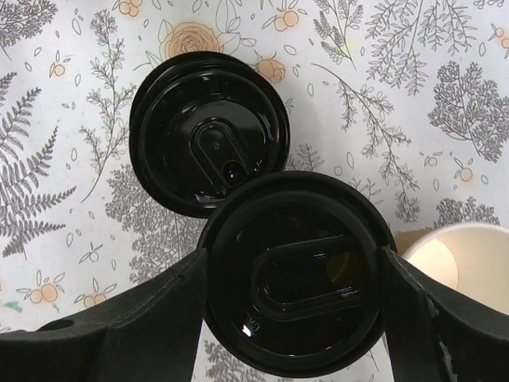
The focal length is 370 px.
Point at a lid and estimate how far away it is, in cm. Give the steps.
Pixel: (209, 123)
Edge pixels: (135, 171), (270, 86)
Span in the image = √((270 - 135)² + (171 - 86)²) = 160 px
True span ≈ 9.0 cm
Distance from the camera = focal length × true span / span in the image = 370 × 9.0 / 160 = 20.8 cm
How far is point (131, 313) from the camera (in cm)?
8.3
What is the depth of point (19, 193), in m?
0.254
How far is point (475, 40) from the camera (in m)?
0.253
